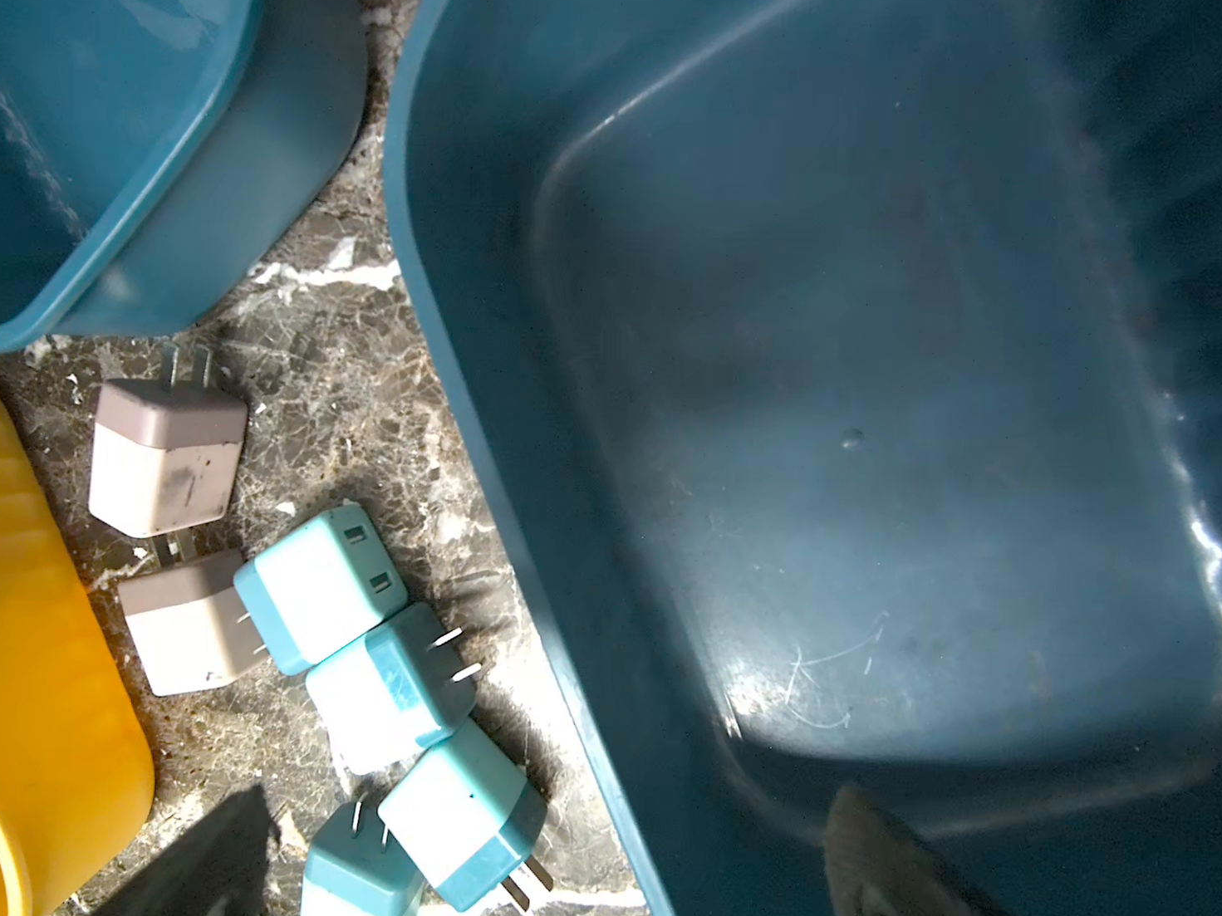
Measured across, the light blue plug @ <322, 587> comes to 5.0 centimeters.
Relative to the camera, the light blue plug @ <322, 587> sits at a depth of 18.8 centimeters.
